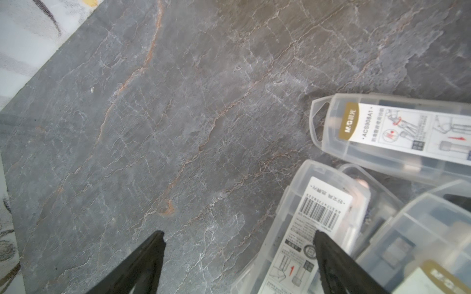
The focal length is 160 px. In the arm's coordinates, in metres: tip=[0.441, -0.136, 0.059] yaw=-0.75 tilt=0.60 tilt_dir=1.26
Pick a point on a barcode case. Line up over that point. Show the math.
Barcode case: pixel (324, 216)
Where the gripper would land: (255, 212)
Gap right in the image ≈ 0.046 m
Gap up in the image ≈ 0.012 m, after correcting for the viewing angle (in raw pixels, the point is below the landing spot)
Image right, in the arm's axes = (cos(yaw), sin(yaw)) = (cos(-0.75), sin(-0.75)) = (0.732, -0.682)
Image up, in the arm's axes = (-sin(yaw), cos(yaw)) = (0.682, 0.732)
Move = gap right * image right + gap up * image up = 0.046 * (0.732, -0.682) + 0.012 * (0.682, 0.732) = (0.042, -0.023) m
Goal = tip + move = (0.441, -0.136) + (0.042, -0.023) = (0.483, -0.159) m
Length of the move = sqrt(0.042^2 + (-0.023)^2) = 0.048 m
Lined up before moving (within 0.02 m)? 0.048 >= 0.02, so no
